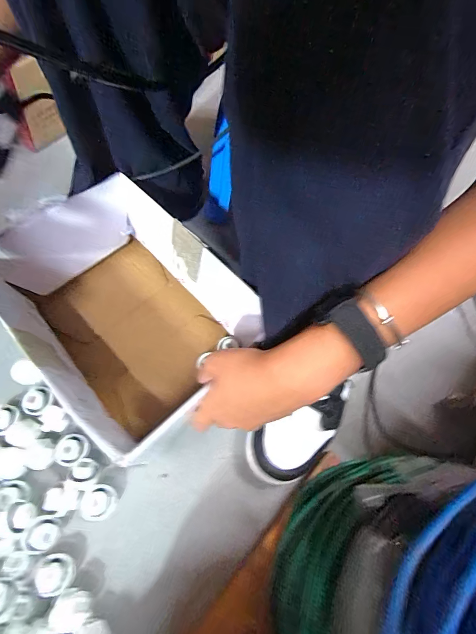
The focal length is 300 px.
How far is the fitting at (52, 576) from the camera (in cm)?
29.9
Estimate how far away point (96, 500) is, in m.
0.319
